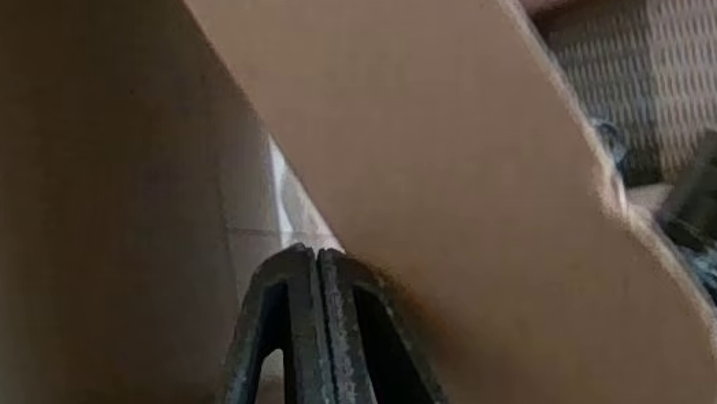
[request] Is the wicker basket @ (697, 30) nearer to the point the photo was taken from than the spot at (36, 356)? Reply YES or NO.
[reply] NO
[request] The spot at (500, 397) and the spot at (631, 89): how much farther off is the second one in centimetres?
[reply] Approximately 109.8 centimetres
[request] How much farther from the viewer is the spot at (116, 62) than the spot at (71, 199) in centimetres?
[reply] Approximately 4.7 centimetres
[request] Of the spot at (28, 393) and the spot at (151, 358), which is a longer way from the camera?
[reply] The spot at (151, 358)
